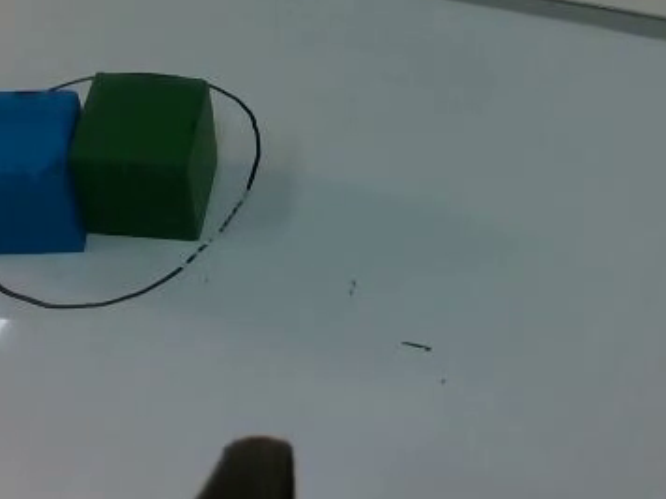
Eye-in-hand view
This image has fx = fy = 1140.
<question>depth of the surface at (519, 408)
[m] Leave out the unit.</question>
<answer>0.431</answer>
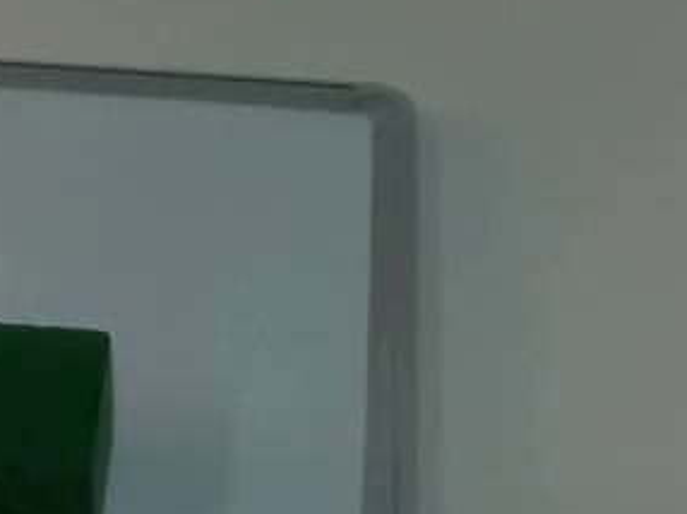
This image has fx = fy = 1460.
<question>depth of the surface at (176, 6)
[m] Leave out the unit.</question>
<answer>0.625</answer>
